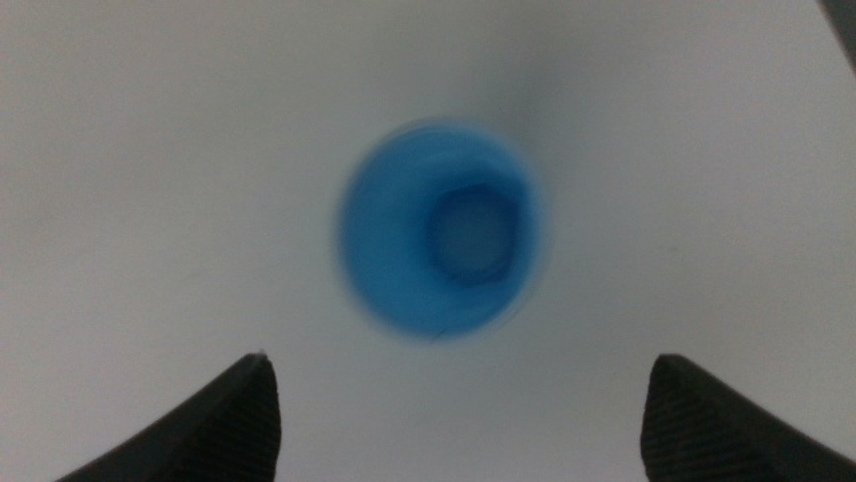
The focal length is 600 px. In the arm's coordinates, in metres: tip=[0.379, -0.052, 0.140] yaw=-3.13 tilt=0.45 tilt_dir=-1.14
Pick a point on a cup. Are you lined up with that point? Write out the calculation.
Cup: pixel (439, 248)
Where the gripper would land: (507, 339)
Offset right in the picture ≈ -0.028 m
Offset up in the picture ≈ 0.038 m
Picture right, in the arm's axes = (cos(yaw), sin(yaw)) = (cos(-3.13), sin(-3.13)) = (-1.000, -0.012)
Picture up, in the arm's axes = (-sin(yaw), cos(yaw)) = (0.012, -1.000)
Move = offset right · picture right + offset up · picture up = -0.028 · (-1.000, -0.012) + 0.038 · (0.012, -1.000) = (0.028, -0.038) m
Goal = tip + move = (0.379, -0.052) + (0.028, -0.038) = (0.407, -0.090) m
Distance to move = √(0.028² + (-0.038)²) = 0.047 m
Lined up (within 0.02 m)? 0.047 ≥ 0.02, so no
